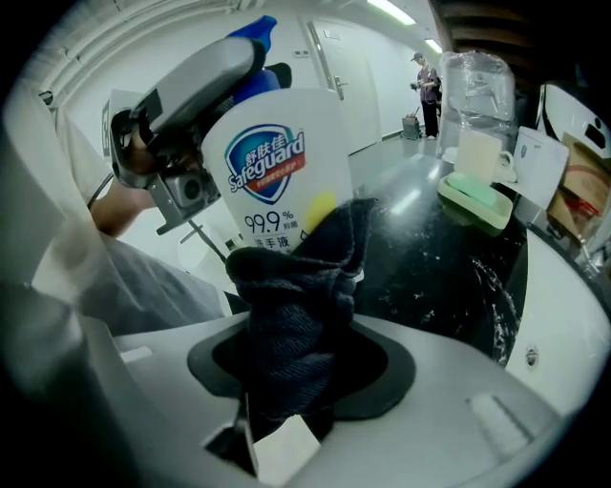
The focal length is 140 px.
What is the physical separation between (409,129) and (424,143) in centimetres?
41.6

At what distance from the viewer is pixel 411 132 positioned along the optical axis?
1.892 metres

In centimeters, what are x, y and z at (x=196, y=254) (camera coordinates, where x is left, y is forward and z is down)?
(103.4, 121.9, 12.4)

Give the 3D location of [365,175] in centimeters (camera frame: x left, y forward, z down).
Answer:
(-73.3, 153.8, -77.0)

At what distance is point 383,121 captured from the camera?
191.5cm

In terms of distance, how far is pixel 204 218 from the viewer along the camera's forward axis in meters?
1.490

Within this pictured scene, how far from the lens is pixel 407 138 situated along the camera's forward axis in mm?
2037

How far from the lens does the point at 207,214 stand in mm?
1497

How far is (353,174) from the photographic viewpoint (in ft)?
5.291

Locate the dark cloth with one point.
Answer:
(304,285)

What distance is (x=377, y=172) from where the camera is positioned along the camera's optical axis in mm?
1514

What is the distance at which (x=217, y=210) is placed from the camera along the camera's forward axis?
5.043 ft
